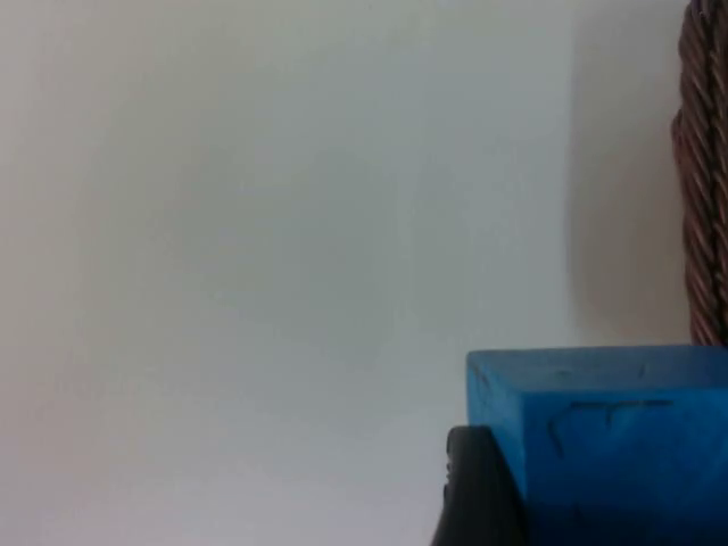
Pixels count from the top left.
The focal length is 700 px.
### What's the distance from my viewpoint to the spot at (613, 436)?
0.096 m

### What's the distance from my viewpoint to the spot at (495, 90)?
0.346 m

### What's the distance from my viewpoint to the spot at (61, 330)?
0.309 m

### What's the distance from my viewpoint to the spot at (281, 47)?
0.347 m

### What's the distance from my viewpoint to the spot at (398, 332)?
0.315 m

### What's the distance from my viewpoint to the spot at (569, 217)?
0.332 m

